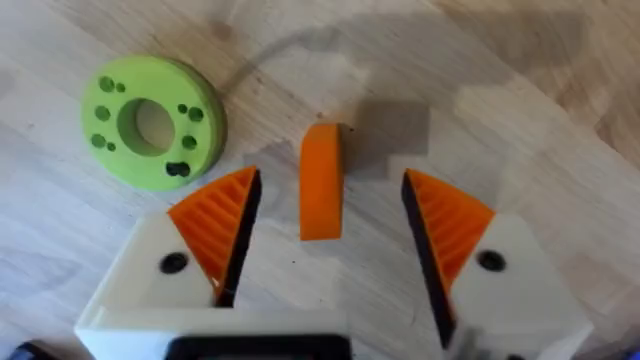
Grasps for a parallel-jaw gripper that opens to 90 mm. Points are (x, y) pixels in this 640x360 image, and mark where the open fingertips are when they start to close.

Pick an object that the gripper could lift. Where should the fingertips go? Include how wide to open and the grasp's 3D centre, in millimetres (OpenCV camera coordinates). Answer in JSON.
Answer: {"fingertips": [[121, 42], [157, 118]], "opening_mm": 51, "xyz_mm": [-120, -61, 238]}

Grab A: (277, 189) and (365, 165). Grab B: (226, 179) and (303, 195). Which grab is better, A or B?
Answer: A

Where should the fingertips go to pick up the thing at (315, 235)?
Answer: [[282, 180], [360, 174]]

